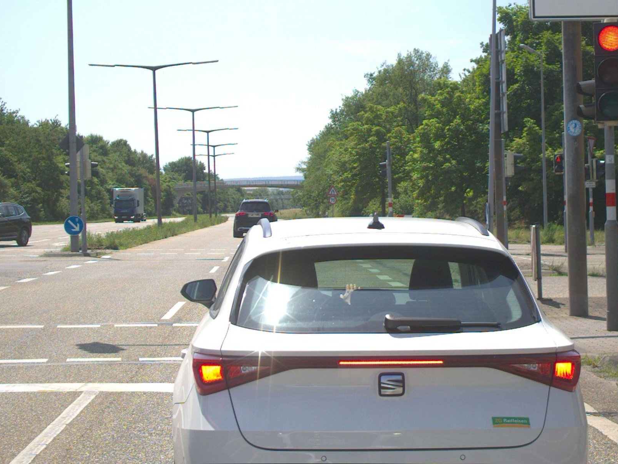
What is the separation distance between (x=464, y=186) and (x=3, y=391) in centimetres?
5788

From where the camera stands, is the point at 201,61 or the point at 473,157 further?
the point at 201,61

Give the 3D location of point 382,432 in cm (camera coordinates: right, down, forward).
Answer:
(26, 71, 473)

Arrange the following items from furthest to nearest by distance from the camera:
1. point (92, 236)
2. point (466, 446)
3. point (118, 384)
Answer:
1. point (92, 236)
2. point (118, 384)
3. point (466, 446)

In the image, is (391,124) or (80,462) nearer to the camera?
(80,462)

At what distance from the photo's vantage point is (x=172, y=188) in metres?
70.5

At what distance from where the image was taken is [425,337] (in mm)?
4870

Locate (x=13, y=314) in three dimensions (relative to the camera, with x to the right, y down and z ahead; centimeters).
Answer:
(-408, 113, 1827)

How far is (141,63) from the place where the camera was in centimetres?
7002

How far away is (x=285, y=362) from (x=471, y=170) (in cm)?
5936

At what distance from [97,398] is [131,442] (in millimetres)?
1961

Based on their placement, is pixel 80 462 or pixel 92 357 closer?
pixel 80 462

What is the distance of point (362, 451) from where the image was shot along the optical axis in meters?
4.72

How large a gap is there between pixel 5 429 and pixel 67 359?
4.02 meters

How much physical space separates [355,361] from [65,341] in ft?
33.9

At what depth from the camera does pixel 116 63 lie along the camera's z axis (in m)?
69.9

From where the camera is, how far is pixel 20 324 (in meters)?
16.7

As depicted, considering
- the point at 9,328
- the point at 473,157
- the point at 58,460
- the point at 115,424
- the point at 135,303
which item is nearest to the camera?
the point at 58,460

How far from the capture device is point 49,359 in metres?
12.9

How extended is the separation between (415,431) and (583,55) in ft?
190

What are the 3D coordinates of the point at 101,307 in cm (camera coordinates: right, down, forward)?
(-301, 110, 1918)

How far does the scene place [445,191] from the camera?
2555 inches

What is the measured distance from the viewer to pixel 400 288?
5.11 m
